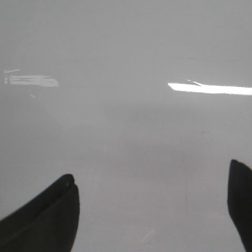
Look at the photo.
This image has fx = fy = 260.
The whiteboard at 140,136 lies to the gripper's left.
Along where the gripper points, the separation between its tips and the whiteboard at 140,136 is 9.2 inches.
